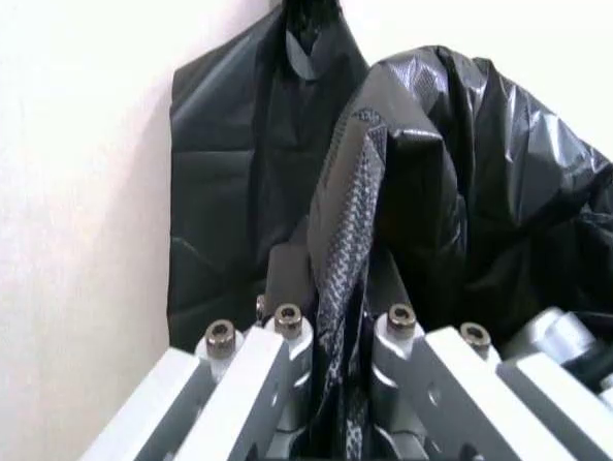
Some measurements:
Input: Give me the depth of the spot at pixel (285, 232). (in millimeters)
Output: 372mm.
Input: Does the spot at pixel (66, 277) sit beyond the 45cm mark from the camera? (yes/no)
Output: no
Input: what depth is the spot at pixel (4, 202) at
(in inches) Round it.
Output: 11in, roughly.
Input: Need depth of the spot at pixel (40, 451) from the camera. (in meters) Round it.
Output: Approximately 0.35m.
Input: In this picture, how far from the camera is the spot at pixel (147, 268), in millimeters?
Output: 354mm or so.
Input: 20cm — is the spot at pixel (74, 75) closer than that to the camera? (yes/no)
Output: no
